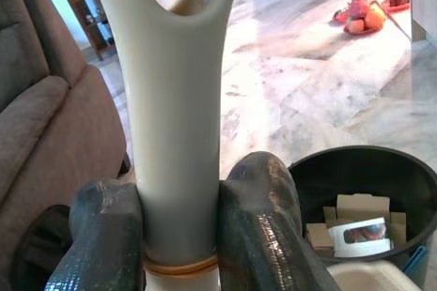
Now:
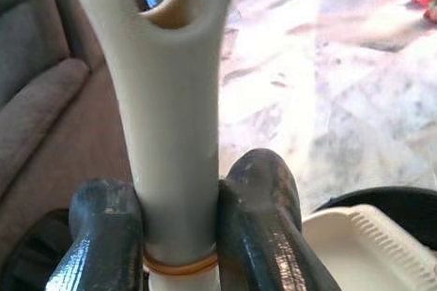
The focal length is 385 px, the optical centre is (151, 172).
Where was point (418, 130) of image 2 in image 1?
[353, 117]
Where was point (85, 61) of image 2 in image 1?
[64, 78]
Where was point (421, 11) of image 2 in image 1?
[341, 27]
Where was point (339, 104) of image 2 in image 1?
[287, 104]
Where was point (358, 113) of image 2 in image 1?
[303, 109]
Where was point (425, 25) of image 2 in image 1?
[346, 37]
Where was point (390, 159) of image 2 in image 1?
[334, 142]
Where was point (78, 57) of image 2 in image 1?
[57, 75]
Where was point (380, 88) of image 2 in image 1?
[318, 89]
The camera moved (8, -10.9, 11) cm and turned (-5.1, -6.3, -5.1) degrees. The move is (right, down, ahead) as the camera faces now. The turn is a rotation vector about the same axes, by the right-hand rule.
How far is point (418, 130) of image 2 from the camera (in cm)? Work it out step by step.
In image 1: (353, 117)
Lens distortion: small
Without the rotation = (353, 117) rotated by (5.1, 6.3, 5.1) degrees = (420, 98)
Disparity in y = 98 - 130 = -32 px
Pixels from centre = 98 - 172 = -74 px
Depth = (focal length · move down - pixels from centre · move ahead) / disparity = (385 · (-10.9) - (-74) · 11) / (-32) = (-4196.5 - (-814)) / (-32) = -3382.5 / (-32) = 105.7 cm
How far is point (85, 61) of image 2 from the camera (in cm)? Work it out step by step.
In image 1: (64, 78)
Lens distortion: small
Without the rotation = (64, 78) rotated by (5.1, 6.3, 5.1) degrees = (116, 37)
Disparity in x = 116 - 85 = 31 px
Pixels from centre = 116 - 151 = -35 px
Depth = (focal length · move right - pixels from centre · move ahead) / disparity = (385 · 8 - (-35) · 11) / 31 = (3080 - (-385)) / 31 = 3465 / 31 = 111.8 cm
